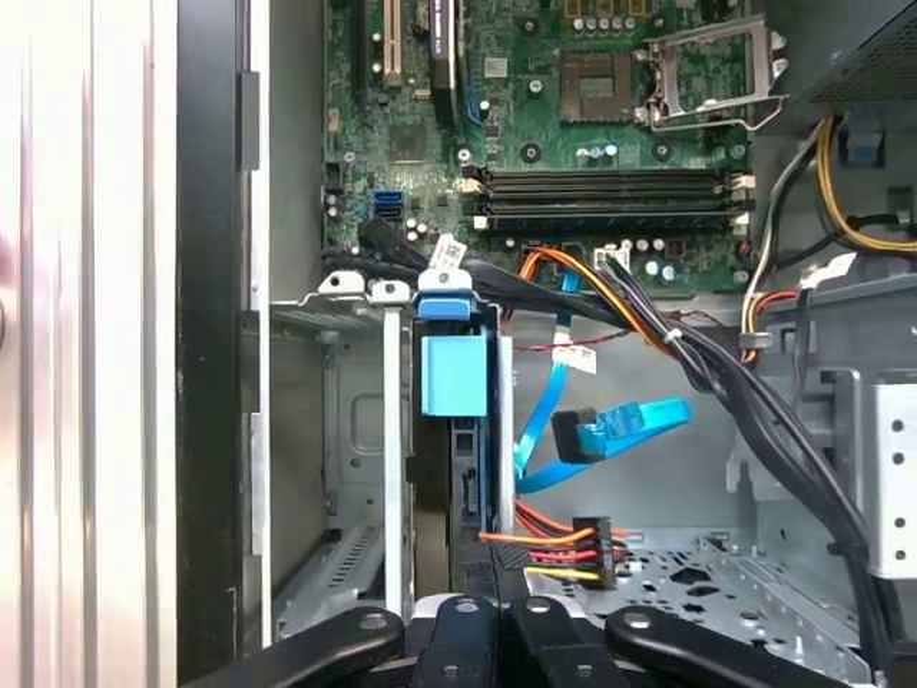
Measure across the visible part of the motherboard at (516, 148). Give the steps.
Real size ≈ 24.2 cm
Endpoints: (325, 148), (748, 148)
Size in the image = 748 - 325 = 423 px
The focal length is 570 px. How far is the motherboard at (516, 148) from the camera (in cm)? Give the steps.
Distance = focal length · real size / size in the image = 570 · 24.2 / 423 = 32.6 cm
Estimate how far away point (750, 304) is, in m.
0.307
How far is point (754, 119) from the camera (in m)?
0.307
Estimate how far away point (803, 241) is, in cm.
32.9
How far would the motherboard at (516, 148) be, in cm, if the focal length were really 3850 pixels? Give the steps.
Distance = focal length · real size / size in the image = 3850 · 24.2 / 423 = 220.3 cm
